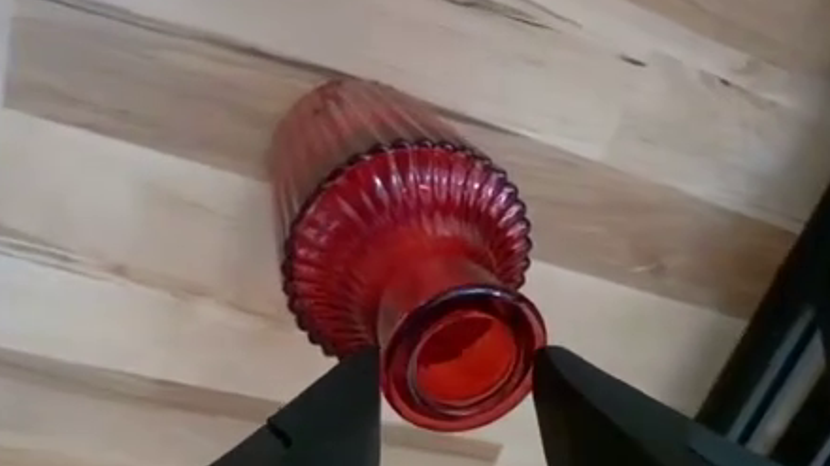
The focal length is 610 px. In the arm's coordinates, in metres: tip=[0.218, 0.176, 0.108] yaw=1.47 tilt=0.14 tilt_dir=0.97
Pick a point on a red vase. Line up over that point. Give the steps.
Red vase: at (412, 304)
Where the gripper would land: (466, 349)
Offset right in the image ≈ -0.010 m
Offset up in the image ≈ 0.009 m
Image right, in the arm's axes = (cos(yaw), sin(yaw)) = (cos(1.47), sin(1.47)) = (0.101, 0.995)
Image up, in the arm's axes = (-sin(yaw), cos(yaw)) = (-0.995, 0.101)
Move = offset right · image right + offset up · image up = -0.010 · (0.101, 0.995) + 0.009 · (-0.995, 0.101) = (-0.010, -0.009) m
New position = tip + move = (0.218, 0.176) + (-0.010, -0.009) = (0.208, 0.167) m
Length of the move = √((-0.010)² + (-0.009)²) = 0.013 m
Lined up before moving (within 0.02 m)? 0.013 < 0.02, so yes
